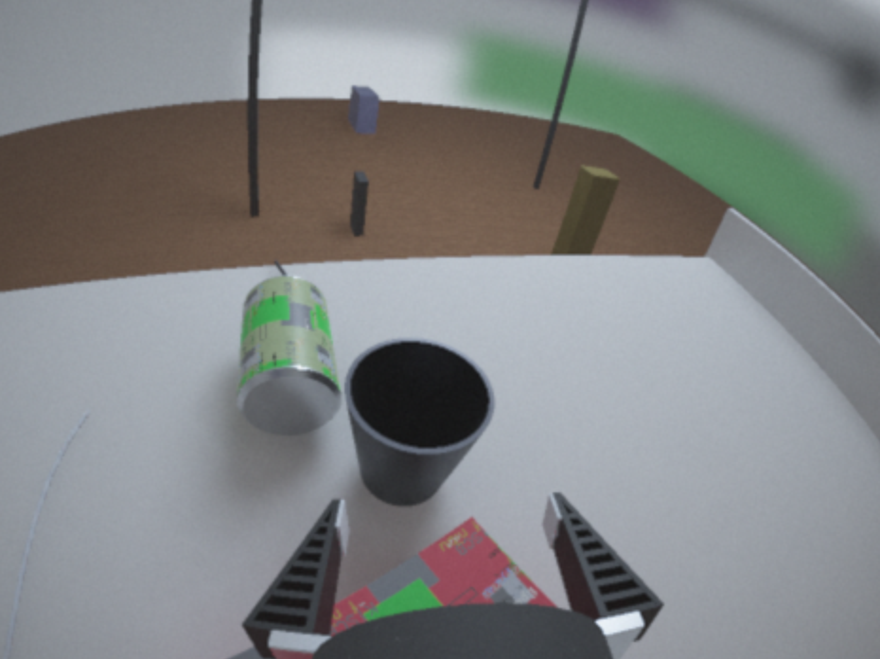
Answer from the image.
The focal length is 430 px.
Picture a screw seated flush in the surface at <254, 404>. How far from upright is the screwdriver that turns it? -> 90 degrees.
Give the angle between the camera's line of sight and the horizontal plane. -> 40 degrees.
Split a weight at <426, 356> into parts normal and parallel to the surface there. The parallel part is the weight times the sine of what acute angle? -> 82 degrees.
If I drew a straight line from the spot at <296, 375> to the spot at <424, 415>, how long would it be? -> 10 cm.
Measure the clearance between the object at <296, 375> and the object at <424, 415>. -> 2 cm.
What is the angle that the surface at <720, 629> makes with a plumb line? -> 90 degrees.
